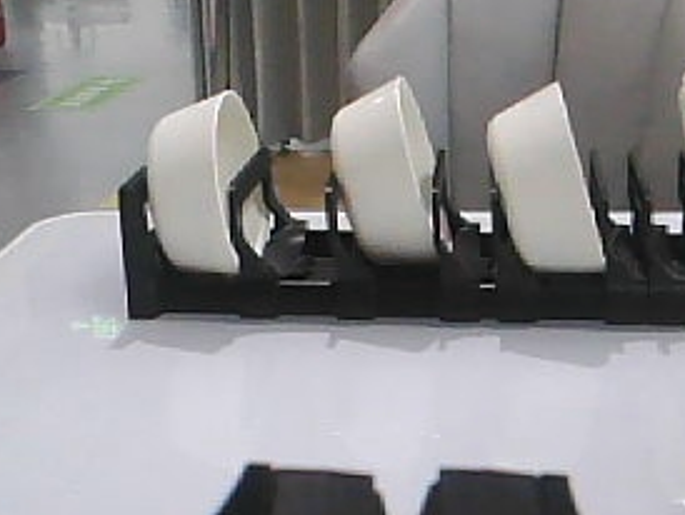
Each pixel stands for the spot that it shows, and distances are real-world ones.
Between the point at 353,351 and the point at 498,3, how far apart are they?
3.192ft

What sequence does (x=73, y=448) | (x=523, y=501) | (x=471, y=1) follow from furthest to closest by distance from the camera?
(x=471, y=1), (x=73, y=448), (x=523, y=501)

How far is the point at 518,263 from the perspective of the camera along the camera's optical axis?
71.2 centimetres

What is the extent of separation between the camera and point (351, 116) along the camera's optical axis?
735 mm

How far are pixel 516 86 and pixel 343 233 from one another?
84.4cm

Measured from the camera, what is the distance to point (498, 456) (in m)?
0.56

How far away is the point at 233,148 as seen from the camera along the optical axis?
0.76m

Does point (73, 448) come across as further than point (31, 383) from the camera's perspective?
No

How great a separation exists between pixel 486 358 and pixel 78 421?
0.708 feet

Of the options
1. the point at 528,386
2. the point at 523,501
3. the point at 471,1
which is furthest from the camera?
the point at 471,1

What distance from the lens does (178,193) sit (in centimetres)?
71.4

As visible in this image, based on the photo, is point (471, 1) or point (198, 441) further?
point (471, 1)

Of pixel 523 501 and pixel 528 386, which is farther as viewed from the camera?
pixel 528 386

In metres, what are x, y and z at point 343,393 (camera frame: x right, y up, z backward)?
(0.001, -0.070, -0.627)

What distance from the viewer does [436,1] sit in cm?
154.0

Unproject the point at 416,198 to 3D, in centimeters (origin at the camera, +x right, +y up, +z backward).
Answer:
(4.3, 3.4, -70.5)

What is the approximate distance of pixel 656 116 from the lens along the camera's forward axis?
1.47 m

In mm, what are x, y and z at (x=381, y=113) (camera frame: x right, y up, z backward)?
(23, 85, -725)

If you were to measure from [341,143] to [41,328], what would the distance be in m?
0.21

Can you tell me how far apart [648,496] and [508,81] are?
3.587 feet

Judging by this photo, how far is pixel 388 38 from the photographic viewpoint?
4.958ft

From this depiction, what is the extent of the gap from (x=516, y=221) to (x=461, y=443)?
0.17 m

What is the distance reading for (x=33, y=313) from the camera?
0.75m
